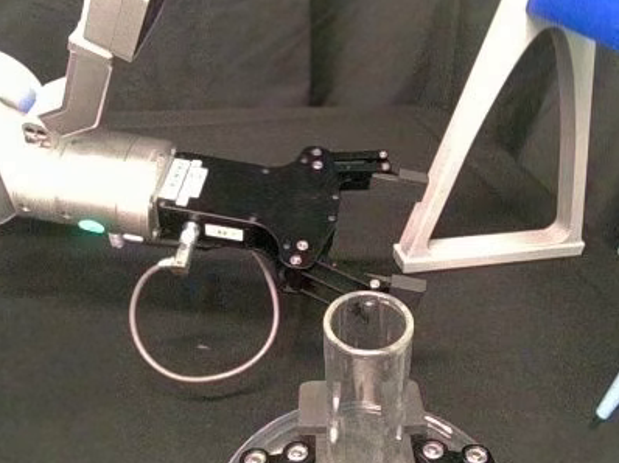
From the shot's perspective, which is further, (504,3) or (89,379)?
(504,3)

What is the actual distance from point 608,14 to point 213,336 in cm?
30.7

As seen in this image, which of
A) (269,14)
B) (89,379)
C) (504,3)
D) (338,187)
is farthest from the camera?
(269,14)

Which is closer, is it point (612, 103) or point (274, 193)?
point (274, 193)

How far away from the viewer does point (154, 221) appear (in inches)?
13.09

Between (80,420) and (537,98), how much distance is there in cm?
71.4

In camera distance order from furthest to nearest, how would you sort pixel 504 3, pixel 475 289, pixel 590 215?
pixel 590 215, pixel 475 289, pixel 504 3

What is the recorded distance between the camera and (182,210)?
0.327 m

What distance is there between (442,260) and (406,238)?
34 mm

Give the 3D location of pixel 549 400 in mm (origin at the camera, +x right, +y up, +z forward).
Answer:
(151, -106, 388)

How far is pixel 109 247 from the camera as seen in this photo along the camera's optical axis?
491 millimetres

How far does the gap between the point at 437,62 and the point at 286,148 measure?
0.819 ft

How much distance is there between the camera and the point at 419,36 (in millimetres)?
758

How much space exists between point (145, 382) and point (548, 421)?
0.804 feet

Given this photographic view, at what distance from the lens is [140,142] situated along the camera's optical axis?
0.335 m

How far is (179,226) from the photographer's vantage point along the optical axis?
33.4cm

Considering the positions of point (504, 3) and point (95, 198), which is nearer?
point (95, 198)

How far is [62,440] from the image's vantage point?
34.0cm

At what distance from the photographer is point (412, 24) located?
748 mm

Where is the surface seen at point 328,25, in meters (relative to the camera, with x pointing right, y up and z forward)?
(0.024, 0.254, 0.740)

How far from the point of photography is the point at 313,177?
351 millimetres

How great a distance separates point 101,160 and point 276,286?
129mm

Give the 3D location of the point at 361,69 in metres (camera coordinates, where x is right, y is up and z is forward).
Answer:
(0.067, 0.209, 0.776)
